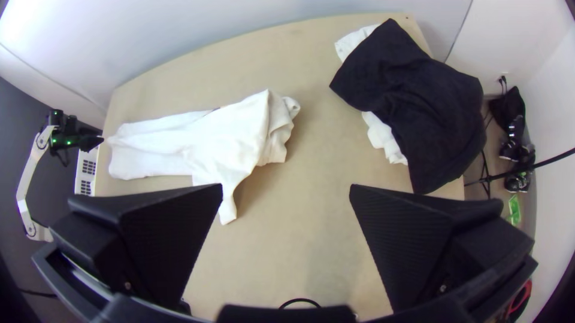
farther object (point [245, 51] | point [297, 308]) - Point [245, 51].
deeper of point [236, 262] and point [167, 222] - Point [236, 262].
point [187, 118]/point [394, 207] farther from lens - Point [187, 118].
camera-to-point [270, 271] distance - 12.7 in.
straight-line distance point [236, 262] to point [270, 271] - 2.8 in.
